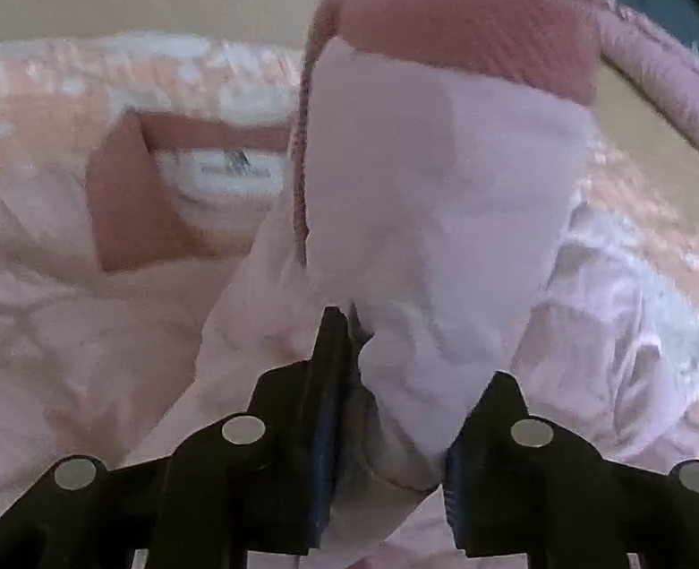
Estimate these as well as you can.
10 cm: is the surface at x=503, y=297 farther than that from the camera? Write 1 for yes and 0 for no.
0
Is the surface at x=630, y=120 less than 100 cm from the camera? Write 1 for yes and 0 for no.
1
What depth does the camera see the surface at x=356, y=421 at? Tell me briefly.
Measured from the camera, the surface at x=356, y=421 is 8.4 cm away.
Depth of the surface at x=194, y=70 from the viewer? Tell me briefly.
The surface at x=194, y=70 lies at roughly 52.5 cm from the camera.
